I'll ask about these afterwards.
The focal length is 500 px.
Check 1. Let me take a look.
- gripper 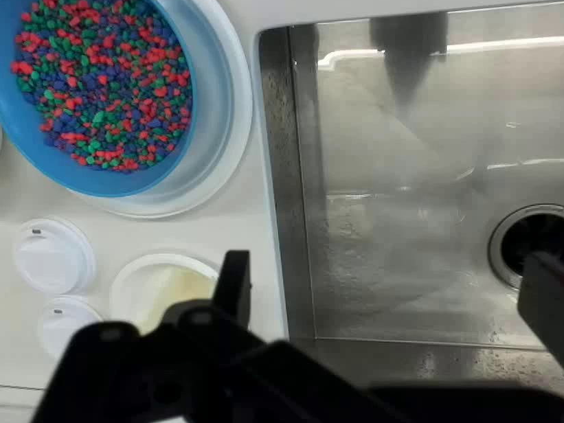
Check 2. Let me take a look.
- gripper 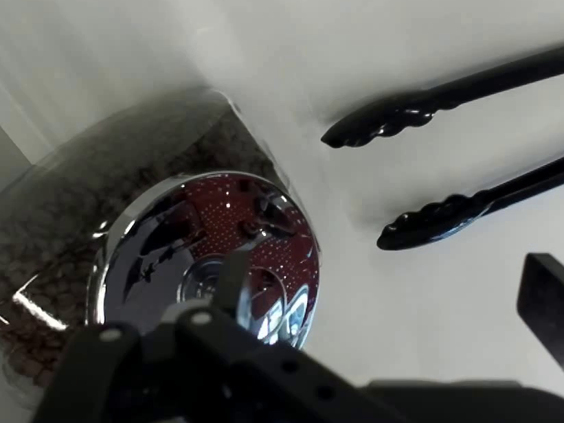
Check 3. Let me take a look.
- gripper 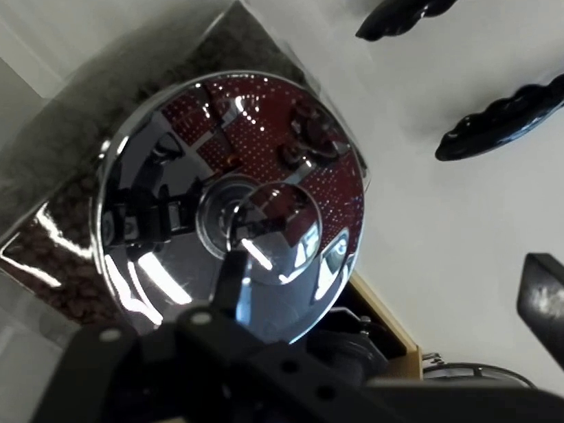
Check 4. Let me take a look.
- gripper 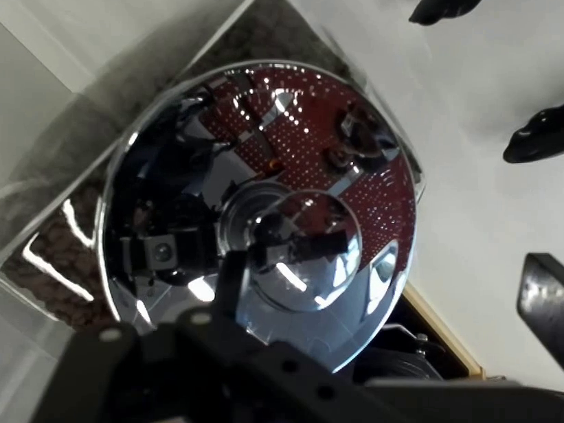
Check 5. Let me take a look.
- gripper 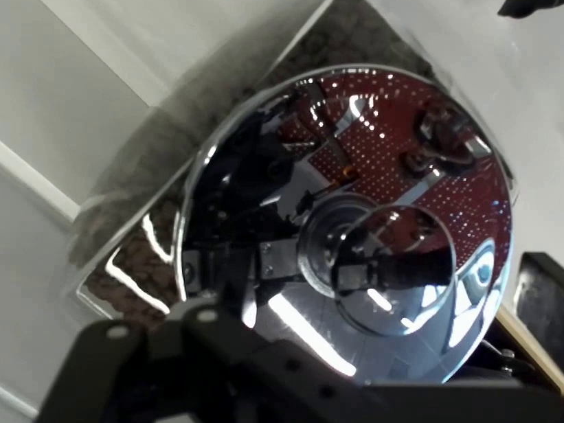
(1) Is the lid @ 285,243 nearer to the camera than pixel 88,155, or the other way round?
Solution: I'd say the lid @ 285,243.
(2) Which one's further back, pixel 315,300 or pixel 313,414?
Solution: Farther: pixel 315,300
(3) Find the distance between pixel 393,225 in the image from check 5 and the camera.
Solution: Estimated at 16.9 cm.
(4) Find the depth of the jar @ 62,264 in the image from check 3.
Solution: 21.6 cm or so.
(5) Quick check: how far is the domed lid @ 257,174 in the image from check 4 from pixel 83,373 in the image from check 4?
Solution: Just about 10.6 cm.
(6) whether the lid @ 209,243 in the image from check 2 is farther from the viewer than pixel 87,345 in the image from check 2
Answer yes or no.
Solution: Yes.
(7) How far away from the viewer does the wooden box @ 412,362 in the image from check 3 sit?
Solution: Looks like 51.3 cm.
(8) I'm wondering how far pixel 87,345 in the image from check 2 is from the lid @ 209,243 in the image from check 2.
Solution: 14.8 cm
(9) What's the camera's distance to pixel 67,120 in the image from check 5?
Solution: Depth: 31.7 cm.
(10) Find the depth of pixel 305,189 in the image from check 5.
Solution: It's 17.2 cm away.
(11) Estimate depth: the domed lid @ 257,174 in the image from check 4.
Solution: It's roughly 18.7 cm from the lens.
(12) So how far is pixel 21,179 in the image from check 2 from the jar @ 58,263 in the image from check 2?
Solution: Roughly 10.0 cm.
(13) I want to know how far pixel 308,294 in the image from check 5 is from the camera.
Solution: I'd say 17.5 cm.
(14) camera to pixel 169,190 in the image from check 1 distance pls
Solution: That's 46.5 cm.
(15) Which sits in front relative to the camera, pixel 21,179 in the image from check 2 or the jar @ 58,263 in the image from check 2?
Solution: I'd say the jar @ 58,263 in the image from check 2.
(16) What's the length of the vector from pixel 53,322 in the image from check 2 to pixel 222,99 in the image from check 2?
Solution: Looks like 15.5 cm.
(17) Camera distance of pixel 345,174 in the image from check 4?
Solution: Roughly 19.8 cm from the viewpoint.
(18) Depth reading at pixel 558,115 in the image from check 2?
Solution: I'd say 33.8 cm.
